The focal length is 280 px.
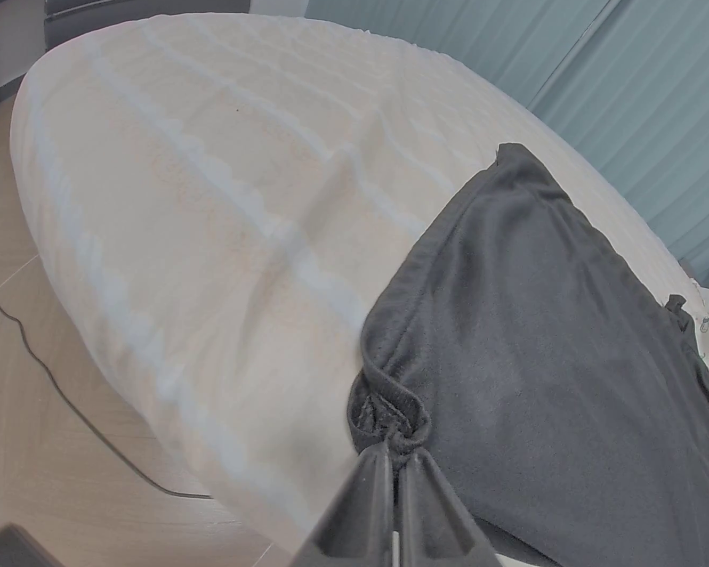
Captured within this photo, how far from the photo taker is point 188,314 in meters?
0.10

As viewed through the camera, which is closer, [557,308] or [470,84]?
[557,308]

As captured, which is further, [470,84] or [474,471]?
[470,84]

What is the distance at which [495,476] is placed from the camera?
0.10m

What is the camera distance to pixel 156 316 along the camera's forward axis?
9.9cm

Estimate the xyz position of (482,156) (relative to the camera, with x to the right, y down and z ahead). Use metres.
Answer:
(0.144, -0.152, 0.288)

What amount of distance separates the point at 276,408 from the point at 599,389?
0.21 meters

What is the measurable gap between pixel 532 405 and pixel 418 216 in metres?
0.14

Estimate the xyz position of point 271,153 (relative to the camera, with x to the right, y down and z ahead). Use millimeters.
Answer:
(-53, -81, 165)

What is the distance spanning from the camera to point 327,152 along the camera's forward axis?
0.18 metres

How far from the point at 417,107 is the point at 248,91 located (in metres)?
0.20

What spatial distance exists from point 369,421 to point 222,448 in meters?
0.06

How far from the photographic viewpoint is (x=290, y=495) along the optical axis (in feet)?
0.26

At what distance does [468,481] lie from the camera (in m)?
0.10

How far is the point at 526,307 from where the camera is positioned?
0.17 m

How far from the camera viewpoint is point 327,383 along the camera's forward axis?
0.10 meters

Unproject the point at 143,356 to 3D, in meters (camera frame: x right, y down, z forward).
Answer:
(-0.085, 0.027, 0.095)

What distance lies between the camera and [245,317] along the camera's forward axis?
0.341 feet

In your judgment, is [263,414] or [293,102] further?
[293,102]

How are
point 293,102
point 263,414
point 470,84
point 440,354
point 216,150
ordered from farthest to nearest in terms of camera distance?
point 470,84
point 293,102
point 216,150
point 440,354
point 263,414

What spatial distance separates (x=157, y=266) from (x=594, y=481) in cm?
26.4

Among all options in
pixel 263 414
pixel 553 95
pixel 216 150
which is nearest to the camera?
pixel 263 414

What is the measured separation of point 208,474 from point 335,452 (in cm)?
5.5
